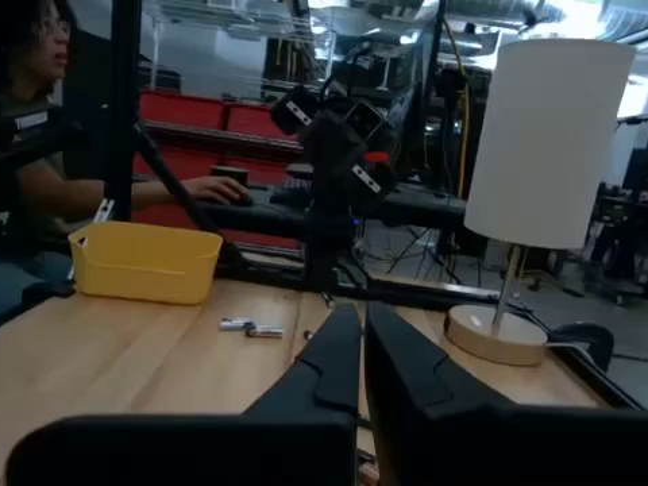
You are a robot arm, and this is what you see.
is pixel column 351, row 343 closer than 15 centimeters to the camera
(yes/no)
yes
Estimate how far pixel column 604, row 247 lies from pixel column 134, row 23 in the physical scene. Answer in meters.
4.723 meters
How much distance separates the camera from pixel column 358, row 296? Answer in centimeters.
75.8 centimeters
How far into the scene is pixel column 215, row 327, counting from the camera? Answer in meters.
0.554 meters
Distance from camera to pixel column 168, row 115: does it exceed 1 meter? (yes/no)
yes
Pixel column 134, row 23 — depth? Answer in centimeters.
66.9 centimeters
